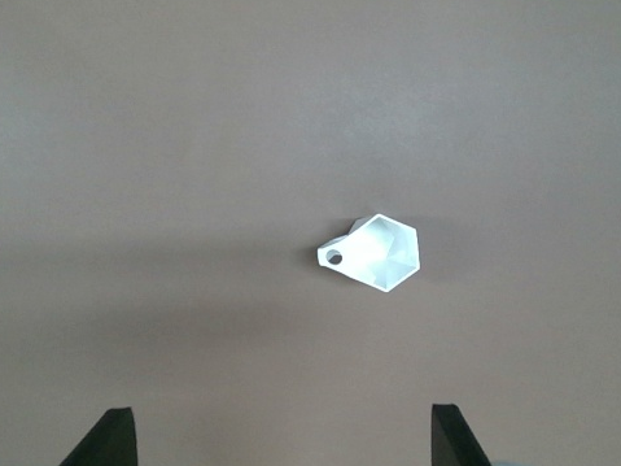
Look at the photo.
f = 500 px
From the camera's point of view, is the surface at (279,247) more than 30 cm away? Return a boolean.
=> True
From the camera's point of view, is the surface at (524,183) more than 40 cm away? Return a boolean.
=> True
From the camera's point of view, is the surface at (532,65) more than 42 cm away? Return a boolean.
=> True
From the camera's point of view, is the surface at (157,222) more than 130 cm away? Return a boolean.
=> False
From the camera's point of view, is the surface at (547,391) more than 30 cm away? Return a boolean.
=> True
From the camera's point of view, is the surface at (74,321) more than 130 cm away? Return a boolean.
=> False
